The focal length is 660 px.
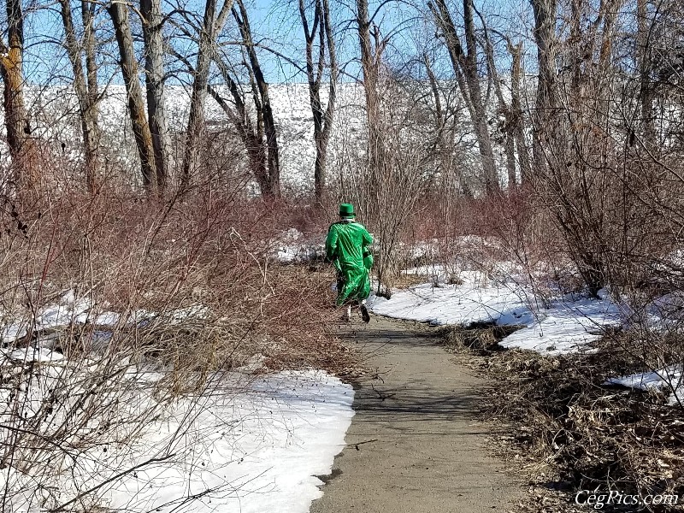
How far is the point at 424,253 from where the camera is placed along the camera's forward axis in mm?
15281

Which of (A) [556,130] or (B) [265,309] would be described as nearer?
(B) [265,309]

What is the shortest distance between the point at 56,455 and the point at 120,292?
4.19 ft

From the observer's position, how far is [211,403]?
5.43 meters

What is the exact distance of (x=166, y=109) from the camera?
1435 cm

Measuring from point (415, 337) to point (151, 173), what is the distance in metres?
6.05

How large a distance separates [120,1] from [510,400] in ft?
33.8

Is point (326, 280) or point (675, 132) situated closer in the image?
point (675, 132)

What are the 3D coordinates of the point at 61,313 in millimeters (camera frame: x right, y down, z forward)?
(-1929, 392, 4555)

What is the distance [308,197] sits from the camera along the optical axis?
23.1 m

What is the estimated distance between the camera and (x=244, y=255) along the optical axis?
20.1ft

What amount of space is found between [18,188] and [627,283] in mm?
5342

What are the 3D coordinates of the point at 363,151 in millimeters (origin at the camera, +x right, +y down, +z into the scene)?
(474, -2277, 14375)

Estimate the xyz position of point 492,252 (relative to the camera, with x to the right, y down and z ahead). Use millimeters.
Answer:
(3113, -79, 13641)

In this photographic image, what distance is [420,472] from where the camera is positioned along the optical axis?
4.48 metres

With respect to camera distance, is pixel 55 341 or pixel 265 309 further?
pixel 265 309

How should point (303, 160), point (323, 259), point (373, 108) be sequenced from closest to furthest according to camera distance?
point (373, 108), point (323, 259), point (303, 160)

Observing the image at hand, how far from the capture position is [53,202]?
554 centimetres

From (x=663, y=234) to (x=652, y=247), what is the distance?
3.79 ft

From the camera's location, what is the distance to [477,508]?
13.1ft

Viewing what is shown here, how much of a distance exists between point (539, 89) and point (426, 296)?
14.5 ft

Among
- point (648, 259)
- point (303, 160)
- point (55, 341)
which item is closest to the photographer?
point (55, 341)

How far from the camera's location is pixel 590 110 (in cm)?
812
